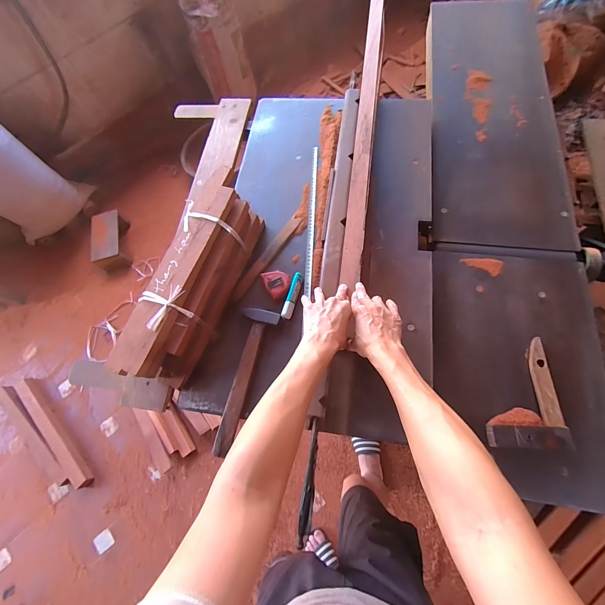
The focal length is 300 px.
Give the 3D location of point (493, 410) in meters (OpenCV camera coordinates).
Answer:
(0.370, 0.209, 0.585)

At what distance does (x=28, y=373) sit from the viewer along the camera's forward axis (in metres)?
1.41

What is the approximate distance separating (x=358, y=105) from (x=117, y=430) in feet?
5.08

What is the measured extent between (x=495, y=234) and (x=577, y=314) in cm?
23.9

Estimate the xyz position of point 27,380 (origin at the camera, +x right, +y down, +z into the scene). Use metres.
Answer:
(-1.273, 0.362, 1.398)

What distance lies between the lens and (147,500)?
1231 millimetres

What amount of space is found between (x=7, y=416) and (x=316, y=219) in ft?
5.68

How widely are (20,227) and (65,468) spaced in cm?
125.0

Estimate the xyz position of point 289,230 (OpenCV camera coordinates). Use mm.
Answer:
(-32, -175, 730)

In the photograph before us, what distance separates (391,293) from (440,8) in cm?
107.9

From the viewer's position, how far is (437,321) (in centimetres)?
65.7

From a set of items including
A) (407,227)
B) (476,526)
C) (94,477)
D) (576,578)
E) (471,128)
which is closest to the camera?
(476,526)

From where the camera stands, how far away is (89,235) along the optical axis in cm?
166.7

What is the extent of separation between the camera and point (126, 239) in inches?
65.96

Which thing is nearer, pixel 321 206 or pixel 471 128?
pixel 321 206

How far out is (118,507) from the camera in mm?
1223

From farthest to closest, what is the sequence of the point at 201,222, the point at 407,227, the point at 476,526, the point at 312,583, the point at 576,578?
the point at 576,578
the point at 407,227
the point at 201,222
the point at 312,583
the point at 476,526

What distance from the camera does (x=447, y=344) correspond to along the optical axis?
0.64 meters

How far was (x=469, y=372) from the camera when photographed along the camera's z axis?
615 millimetres

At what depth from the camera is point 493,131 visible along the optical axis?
825 mm

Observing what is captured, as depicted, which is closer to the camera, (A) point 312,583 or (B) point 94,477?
(A) point 312,583

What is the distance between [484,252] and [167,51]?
6.658 ft

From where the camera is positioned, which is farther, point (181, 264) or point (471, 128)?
point (471, 128)
